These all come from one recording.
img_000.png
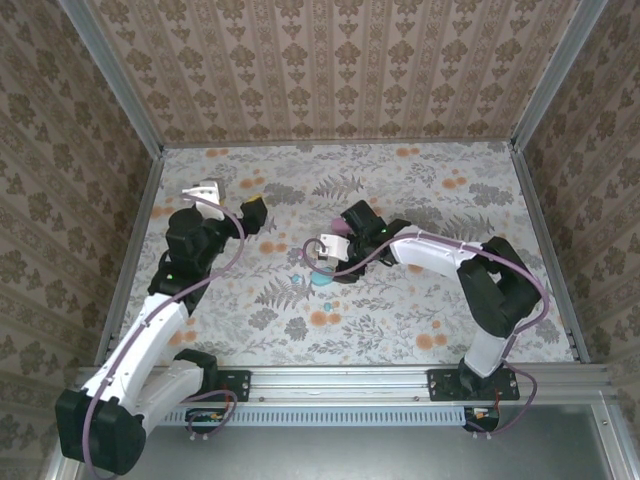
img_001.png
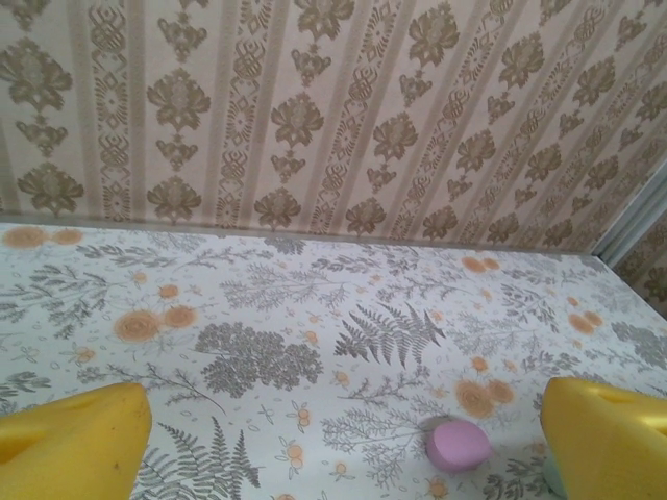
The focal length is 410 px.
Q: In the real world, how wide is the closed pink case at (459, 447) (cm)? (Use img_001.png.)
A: 6.3 centimetres.
